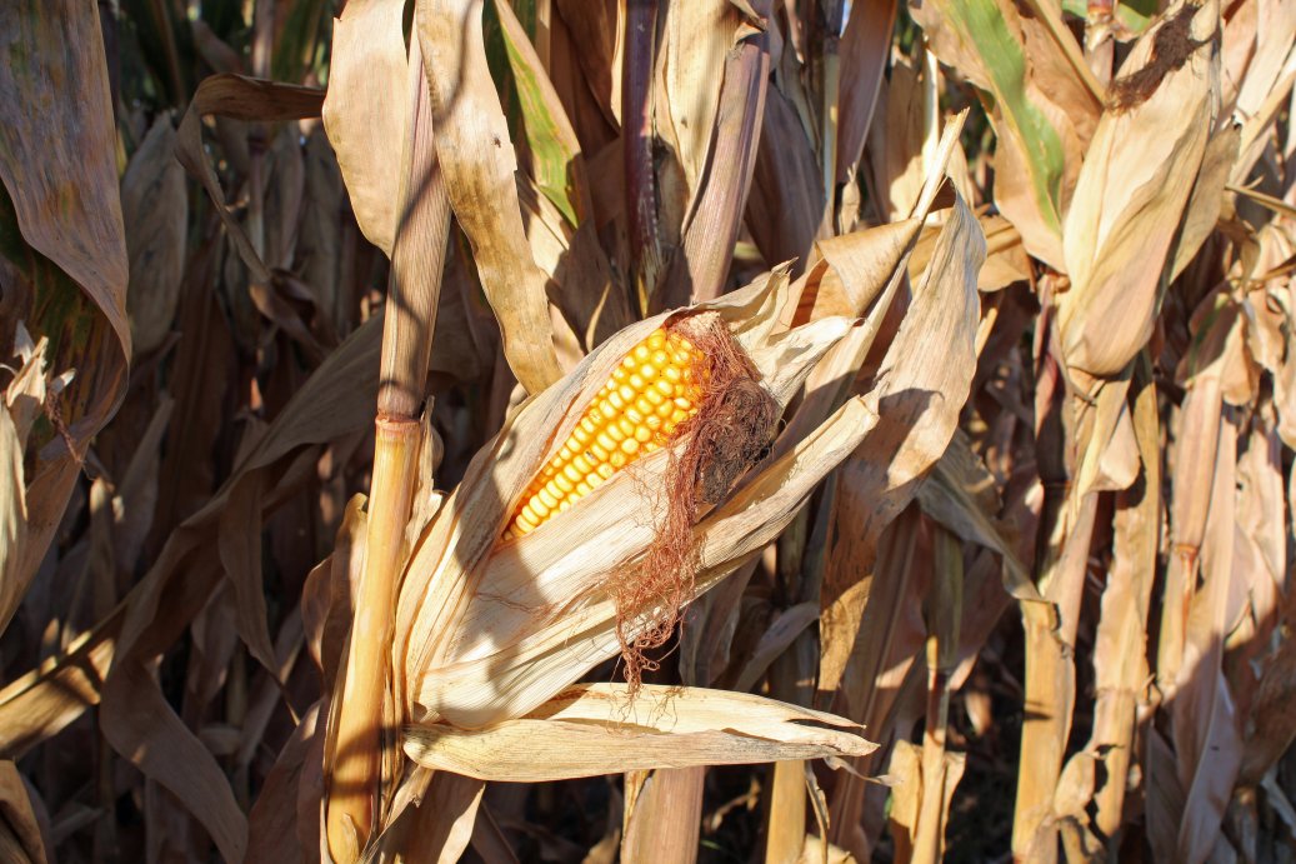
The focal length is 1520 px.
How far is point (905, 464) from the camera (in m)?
0.743
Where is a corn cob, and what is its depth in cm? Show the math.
Pixel: (619, 426)
Edge pixels: (510, 539), (694, 346)
Span in the image = sqrt((694 - 510)^2 + (539 - 346)^2) = 267 px
Physical span: about 10.5 cm
Distance from the camera = focal length * physical span / span in the image = 1520 * 10.5 / 267 = 59.8 cm
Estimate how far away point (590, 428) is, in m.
0.608
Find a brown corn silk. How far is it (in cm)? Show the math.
Pixel: (696, 474)
Edge pixels: (626, 679), (709, 313)
Span in the image = sqrt((709 - 626)^2 + (679 - 313)^2) = 375 px
Physical span: about 14.9 cm
Distance from the camera = focal length * physical span / span in the image = 1520 * 14.9 / 375 = 60.4 cm
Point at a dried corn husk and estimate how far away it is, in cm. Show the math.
Pixel: (565, 565)
Edge pixels: (406, 683), (849, 320)
Span in the image = sqrt((849 - 406)^2 + (683 - 320)^2) = 573 px
Physical span: about 23.5 cm
Distance from the camera = focal length * physical span / span in the image = 1520 * 23.5 / 573 = 62.3 cm
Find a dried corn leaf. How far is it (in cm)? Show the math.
Pixel: (910, 418)
Edge pixels: (820, 687), (969, 211)
Span in the image = sqrt((969 - 820)^2 + (687 - 211)^2) = 499 px
Physical span: about 23.9 cm
Distance from the camera = focal length * physical span / span in the image = 1520 * 23.9 / 499 = 72.8 cm
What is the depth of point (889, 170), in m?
0.954
